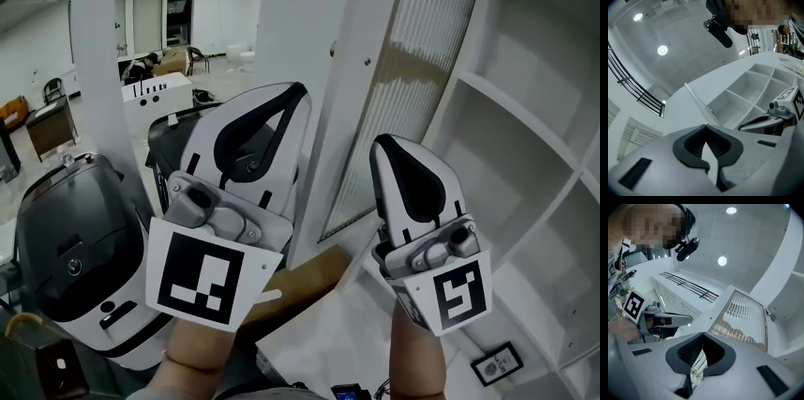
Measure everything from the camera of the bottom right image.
In the depth comparison of the ribbed door at pixel (x=741, y=319) and the spot at (x=660, y=331), the closer one is the spot at (x=660, y=331).
Of the two, the spot at (x=738, y=259) and the spot at (x=752, y=303), the farther is the spot at (x=738, y=259).
As far as I can tell, the spot at (x=688, y=264) is 3.9 meters from the camera.
distance from the ribbed door at pixel (x=741, y=319) to the spot at (x=738, y=259) is roughly 3.8 meters
Relative to the camera, the spot at (x=725, y=255) sits at a depth of 2.7 meters.
